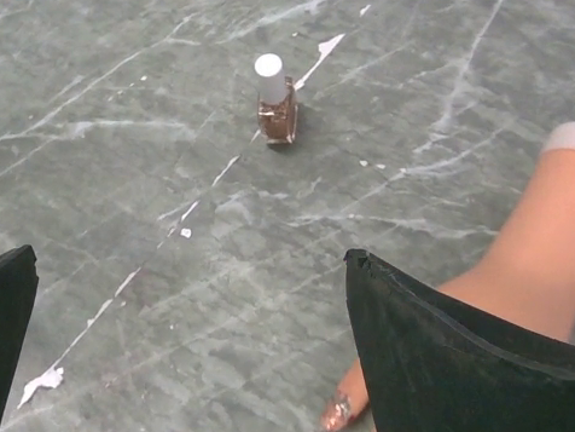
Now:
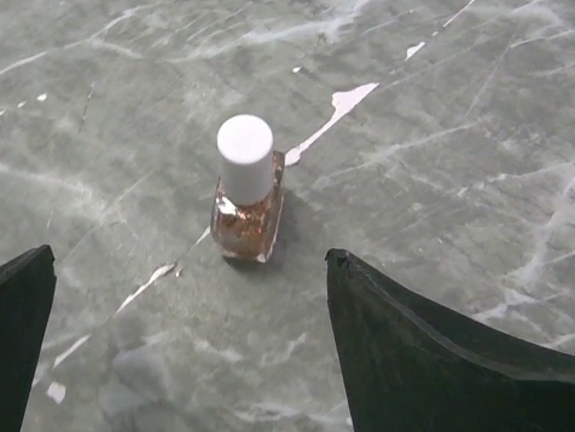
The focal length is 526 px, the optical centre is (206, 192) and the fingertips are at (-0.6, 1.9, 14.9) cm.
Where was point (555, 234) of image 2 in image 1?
[456, 99]
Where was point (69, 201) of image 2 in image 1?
[173, 132]
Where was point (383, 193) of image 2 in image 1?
[355, 94]
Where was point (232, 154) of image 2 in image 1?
[260, 72]
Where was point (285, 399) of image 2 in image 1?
[314, 212]
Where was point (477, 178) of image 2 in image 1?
[409, 76]
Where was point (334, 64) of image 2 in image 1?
[317, 27]
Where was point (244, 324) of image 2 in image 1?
[285, 178]
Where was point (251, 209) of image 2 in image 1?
[277, 107]
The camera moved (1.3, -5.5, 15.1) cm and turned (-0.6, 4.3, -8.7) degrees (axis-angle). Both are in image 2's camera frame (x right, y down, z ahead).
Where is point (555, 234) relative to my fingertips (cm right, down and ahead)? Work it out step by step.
In image 1: (456, 99)
Lens distortion: small
Without the rotation = (456, 99) rotated by (0.6, -4.3, 8.7) degrees = (421, 131)
Shift in x = 421 − 555 = -134 px
Pixels from centre = 421 − 206 = 215 px
Depth = (focal length × move right − pixels from centre × move ahead) / shift = (526 × 1.3 − 215 × 15.1) / (-134) = (683.8 − 3246.5) / (-134) = -2562.7 / (-134) = 19.1 cm
Right of the camera ≈ 12.8 cm
Down from the camera ≈ 1.5 cm
From the fingertips = (right, down, depth) − fingertips = (12.8, 1.5, 19.1) − (-0.6, 1.9, 14.9) = (13.4, -0.4, 4.2) cm
Between the fingers? no
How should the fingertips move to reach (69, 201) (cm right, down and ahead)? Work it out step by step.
In image 1: (173, 132)
Lens distortion: small
Without the rotation = (173, 132) rotated by (0.6, -4.3, 8.7) degrees = (143, 119)
Shift in y = 119 − 201 = -82 px
Pixels from centre = 119 − 192 = -73 px
Depth = (focal length × move down − pixels from centre × move ahead) / shift = (526 × (-5.5) − (-73) × 15.1) / (-82) = (-2893 − (-1102.3)) / (-82) = -1790.7 / (-82) = 21.8 cm
Right of the camera = (x − centre x) × depth / focal length = (69 − 206) × 21.8 / 526 = -5.7 cm
Down from the camera = (y − centre y) × depth / focal length = (201 − 192) × 21.8 / 526 = 0.4 cm
From the fingertips = (right, down, depth) − fingertips = (-5.7, 0.4, 21.8) − (-0.6, 1.9, 14.9) = (-5.1, -1.5, 6.9) cm
Between the fingers? no
